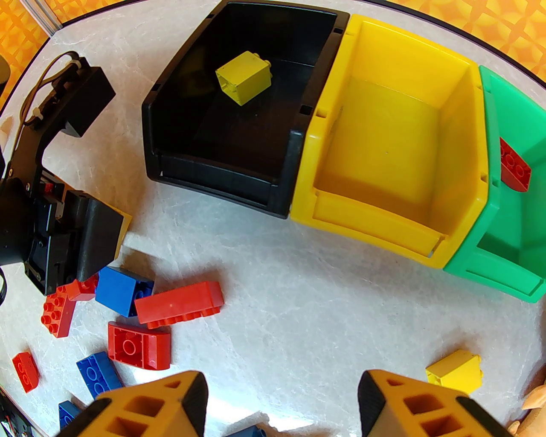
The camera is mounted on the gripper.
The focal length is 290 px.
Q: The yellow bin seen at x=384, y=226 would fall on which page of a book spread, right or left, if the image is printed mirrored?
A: Left.
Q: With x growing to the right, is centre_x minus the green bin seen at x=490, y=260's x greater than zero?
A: No.
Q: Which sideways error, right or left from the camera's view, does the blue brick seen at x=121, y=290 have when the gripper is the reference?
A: Left.
